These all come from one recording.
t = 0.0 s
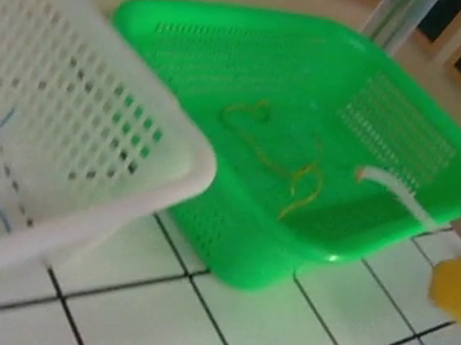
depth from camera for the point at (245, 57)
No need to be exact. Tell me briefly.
About 599 mm from the camera.
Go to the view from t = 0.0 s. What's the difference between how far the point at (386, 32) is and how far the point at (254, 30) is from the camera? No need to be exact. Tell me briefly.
My estimate is 241 mm.
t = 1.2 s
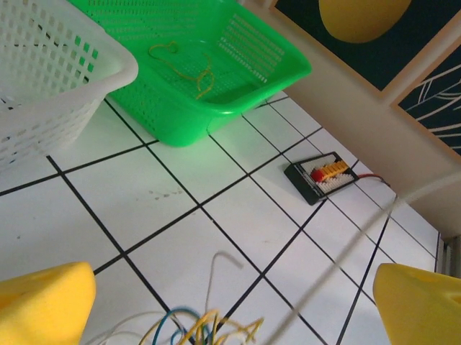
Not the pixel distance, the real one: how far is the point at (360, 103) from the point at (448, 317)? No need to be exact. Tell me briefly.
I'd say 623 mm.
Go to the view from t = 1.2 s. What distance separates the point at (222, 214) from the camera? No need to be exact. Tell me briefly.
The depth is 327 mm.
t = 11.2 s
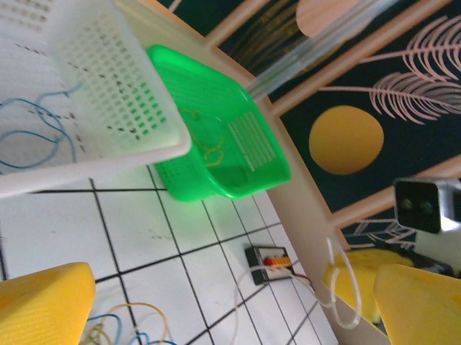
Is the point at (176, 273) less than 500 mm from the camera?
Yep
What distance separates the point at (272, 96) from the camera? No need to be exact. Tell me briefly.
About 830 mm.
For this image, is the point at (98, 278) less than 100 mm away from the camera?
Nope
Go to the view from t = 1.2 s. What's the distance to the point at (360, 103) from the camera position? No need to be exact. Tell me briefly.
610 mm from the camera.
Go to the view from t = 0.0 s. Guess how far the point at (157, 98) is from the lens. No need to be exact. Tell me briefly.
It's about 383 mm away.
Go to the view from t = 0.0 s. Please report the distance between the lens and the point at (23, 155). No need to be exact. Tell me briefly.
The camera is 428 mm from the point at (23, 155).
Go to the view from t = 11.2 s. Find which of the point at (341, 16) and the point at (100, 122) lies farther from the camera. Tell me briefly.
The point at (341, 16), by depth.
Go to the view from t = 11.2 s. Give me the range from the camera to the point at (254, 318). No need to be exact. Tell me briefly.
The depth is 446 mm.
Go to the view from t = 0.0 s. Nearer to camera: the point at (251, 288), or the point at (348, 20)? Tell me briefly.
The point at (251, 288), it seems.
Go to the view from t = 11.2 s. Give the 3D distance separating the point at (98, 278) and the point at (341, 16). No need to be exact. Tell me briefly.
Roughly 775 mm.
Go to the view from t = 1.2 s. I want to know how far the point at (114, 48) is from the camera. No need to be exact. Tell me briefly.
The camera is 253 mm from the point at (114, 48).
